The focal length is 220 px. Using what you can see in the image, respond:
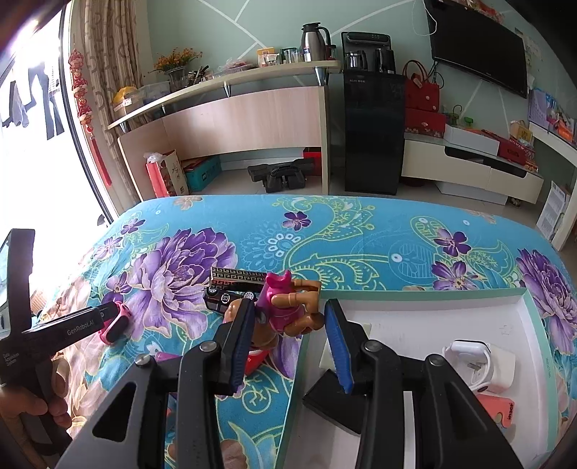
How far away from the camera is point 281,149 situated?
1467 millimetres

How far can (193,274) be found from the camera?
28.5 centimetres

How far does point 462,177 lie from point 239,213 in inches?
53.72

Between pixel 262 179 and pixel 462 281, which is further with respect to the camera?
pixel 262 179

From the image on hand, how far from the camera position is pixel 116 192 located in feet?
3.774

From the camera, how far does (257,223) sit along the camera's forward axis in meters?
0.346

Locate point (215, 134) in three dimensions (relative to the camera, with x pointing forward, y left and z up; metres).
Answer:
(1.328, 0.498, 0.790)

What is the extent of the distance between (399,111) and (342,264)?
1.046 m

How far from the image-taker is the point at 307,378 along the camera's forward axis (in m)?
0.169

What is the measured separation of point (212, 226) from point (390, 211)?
29.8 cm

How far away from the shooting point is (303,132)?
1232 mm

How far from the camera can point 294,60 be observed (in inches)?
33.22

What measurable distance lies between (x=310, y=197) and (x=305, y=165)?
0.957m

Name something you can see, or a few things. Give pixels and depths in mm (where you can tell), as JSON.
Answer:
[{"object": "white tray", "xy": [414, 318], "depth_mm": 198}, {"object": "black block", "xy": [332, 400], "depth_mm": 122}, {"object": "white charger", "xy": [475, 360]}, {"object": "wooden counter", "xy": [234, 119], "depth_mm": 1234}, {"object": "black toy car", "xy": [229, 296]}]

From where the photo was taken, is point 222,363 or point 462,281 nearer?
point 222,363

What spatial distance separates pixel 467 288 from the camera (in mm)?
209

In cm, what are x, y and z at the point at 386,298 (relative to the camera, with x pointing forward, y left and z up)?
(20.2, -9.9, -5.0)

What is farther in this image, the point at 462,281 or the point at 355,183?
the point at 355,183
